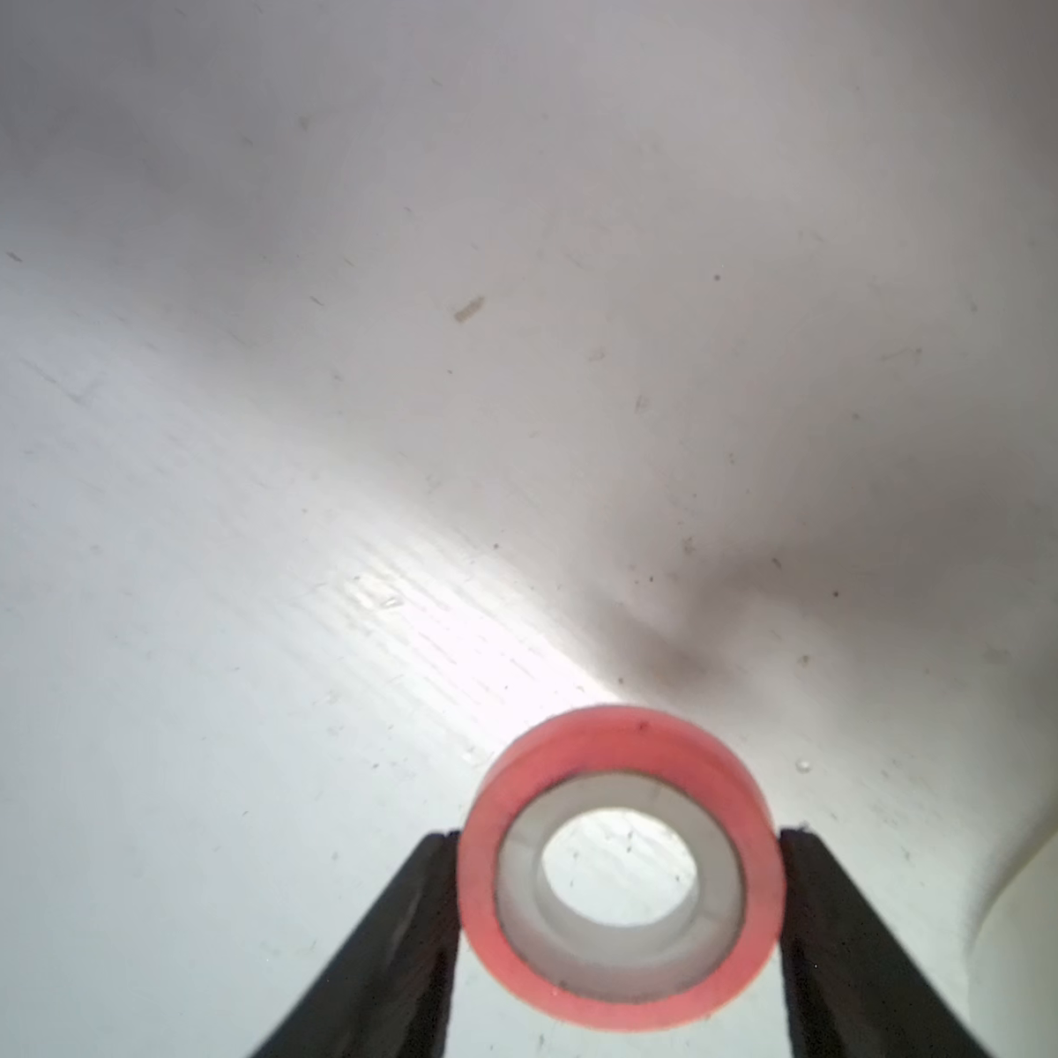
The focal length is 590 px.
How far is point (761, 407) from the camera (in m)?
0.126
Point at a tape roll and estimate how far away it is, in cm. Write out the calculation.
Location: (626, 979)
Edge pixels: (458, 868), (782, 868)
Size in the image = 782 - 458 = 324 px
Actual size ≈ 4.6 cm
Distance = focal length · actual size / size in the image = 590 · 4.6 / 324 = 8.4 cm
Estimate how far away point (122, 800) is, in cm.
15.9
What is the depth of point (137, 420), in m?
0.139
